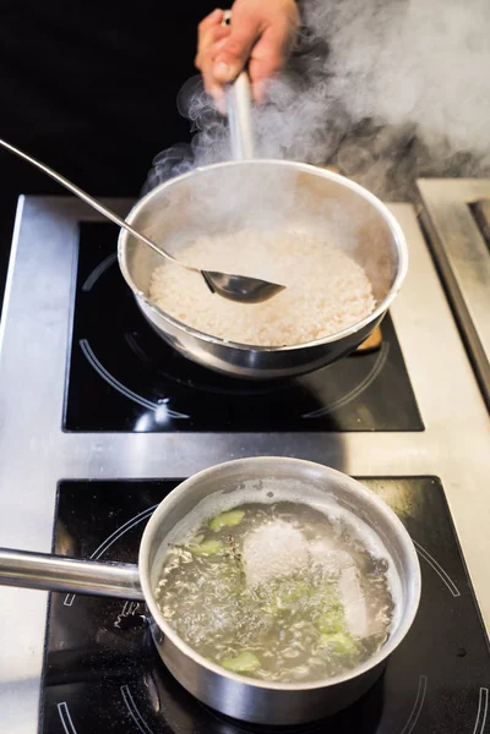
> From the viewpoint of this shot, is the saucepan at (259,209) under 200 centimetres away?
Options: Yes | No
Yes
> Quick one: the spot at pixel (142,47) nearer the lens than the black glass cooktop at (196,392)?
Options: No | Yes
No
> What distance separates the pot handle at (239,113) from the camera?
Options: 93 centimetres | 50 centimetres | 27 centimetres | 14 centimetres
93 centimetres
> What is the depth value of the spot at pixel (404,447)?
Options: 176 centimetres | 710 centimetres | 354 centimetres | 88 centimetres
88 centimetres
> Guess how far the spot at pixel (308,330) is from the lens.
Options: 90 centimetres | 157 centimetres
90 centimetres
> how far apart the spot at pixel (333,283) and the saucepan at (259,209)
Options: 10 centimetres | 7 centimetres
10 centimetres
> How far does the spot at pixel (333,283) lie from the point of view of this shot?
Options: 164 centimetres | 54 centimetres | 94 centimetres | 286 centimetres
94 centimetres
